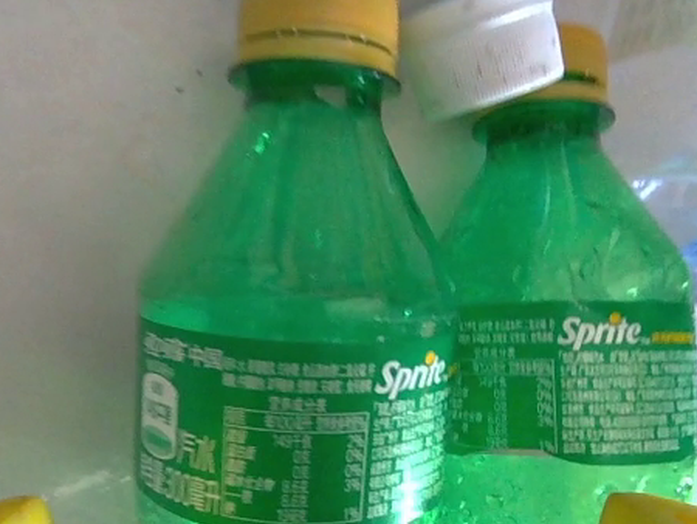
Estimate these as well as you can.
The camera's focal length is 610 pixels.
Estimate the camera's range to the surface at (575, 399). (Unit: mm) Digits only. 114
how far away is the surface at (456, 456) from the camera in this shot
(Unit: mm) Digits only. 121
From the surface at (666, 112), how far is the surface at (456, 456) in mm? Digits only. 128
Of the surface at (651, 251) and the surface at (666, 112), which is a longer way from the camera? surface at (666, 112)
How far is the surface at (575, 399) to the surface at (212, 211) in mm? Digits only. 74
camera to the surface at (112, 126) distance pls
(Unit: mm) Digits only. 131
How far away does the surface at (212, 211) sit from the point where this was shot in mm? Digits only. 100
Is the gap between the camera and the surface at (273, 193) smaller than 70 mm? No.
